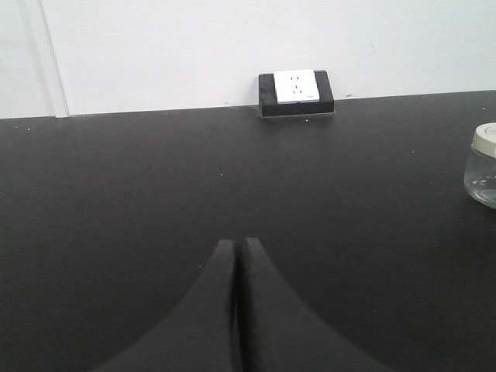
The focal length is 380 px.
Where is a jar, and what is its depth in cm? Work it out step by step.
Pixel: (481, 163)
Edge pixels: (480, 125), (480, 201)
Apparent size = 201 − 125 = 76 px
True size ≈ 8.5 cm
Depth = focal length × true size / apparent size = 380 × 8.5 / 76 = 42.5 cm
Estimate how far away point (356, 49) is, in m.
0.81
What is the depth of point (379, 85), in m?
0.85
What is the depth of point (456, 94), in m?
0.84
